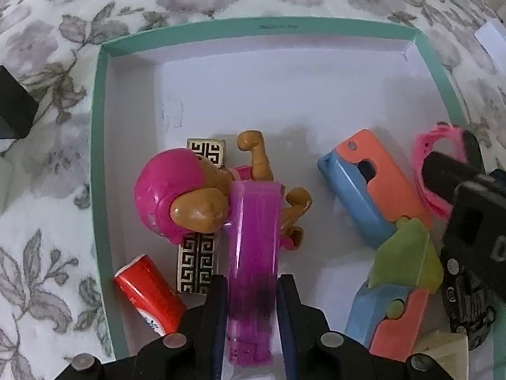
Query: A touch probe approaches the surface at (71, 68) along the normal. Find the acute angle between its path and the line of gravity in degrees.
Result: 0
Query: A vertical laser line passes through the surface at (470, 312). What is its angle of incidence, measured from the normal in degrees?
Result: 7
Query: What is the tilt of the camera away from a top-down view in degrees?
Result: 15
